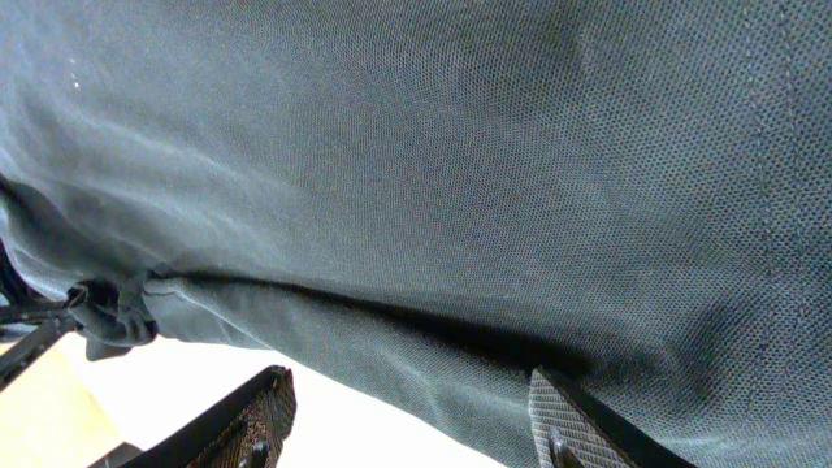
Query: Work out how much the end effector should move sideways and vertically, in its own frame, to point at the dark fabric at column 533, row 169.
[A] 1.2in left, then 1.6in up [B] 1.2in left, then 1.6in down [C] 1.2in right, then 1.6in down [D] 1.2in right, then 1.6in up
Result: [D] 1.2in right, then 1.6in up
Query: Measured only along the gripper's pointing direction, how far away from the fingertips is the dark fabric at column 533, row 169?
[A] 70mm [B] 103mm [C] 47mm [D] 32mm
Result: [D] 32mm
